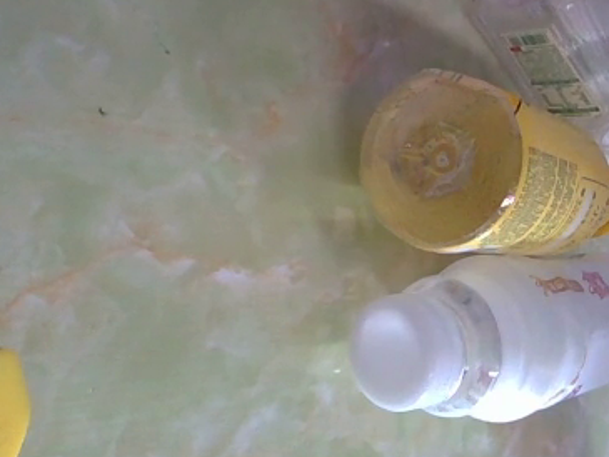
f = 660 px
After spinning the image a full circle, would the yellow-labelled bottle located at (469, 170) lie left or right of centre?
Right

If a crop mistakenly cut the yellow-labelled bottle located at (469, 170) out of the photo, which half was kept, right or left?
Left

